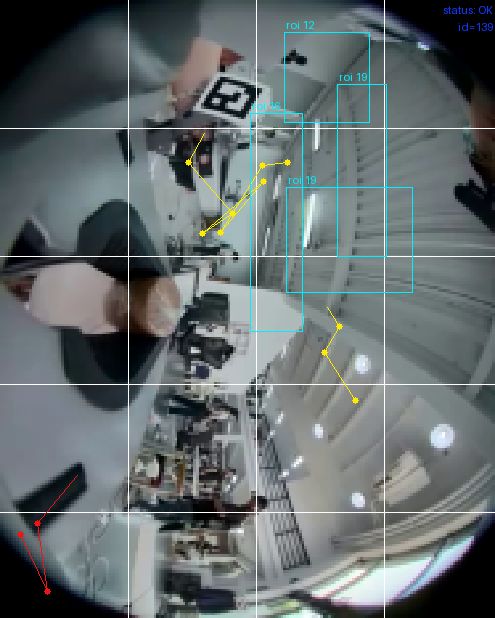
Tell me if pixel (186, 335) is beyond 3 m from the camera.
Nope.

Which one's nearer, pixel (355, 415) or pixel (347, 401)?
Pixel (355, 415).

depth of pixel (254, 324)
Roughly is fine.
Approximately 4.3 m.

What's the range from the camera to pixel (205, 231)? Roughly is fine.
Approximately 4.9 m.

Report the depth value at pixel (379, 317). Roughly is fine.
Approximately 1.3 m.

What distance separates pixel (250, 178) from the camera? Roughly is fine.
Approximately 4.4 m.

